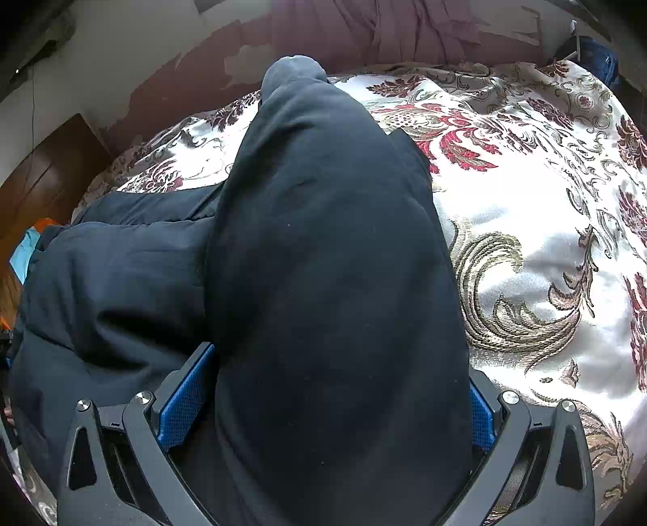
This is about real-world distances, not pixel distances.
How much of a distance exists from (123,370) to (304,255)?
0.115 meters

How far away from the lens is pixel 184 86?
66.5 centimetres

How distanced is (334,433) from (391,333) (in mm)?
34

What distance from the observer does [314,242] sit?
8.1 centimetres

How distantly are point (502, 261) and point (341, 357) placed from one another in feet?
0.320

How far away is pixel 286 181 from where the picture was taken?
0.092m

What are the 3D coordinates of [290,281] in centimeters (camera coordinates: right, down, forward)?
(-1.2, 0.3, 8.0)

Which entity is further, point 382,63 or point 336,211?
point 382,63

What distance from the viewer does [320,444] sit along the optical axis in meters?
0.061

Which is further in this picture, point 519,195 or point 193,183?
point 193,183

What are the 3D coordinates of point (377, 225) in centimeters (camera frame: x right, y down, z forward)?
(1.7, -1.6, 8.2)

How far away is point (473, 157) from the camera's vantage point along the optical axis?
0.140 m

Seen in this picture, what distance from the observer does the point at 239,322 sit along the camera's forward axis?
9.1 centimetres

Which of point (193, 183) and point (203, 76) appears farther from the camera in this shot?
point (203, 76)

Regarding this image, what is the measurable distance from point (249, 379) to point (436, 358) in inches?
2.54

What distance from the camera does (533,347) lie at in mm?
86

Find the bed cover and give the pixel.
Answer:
[546, 243]

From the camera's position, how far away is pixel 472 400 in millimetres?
67
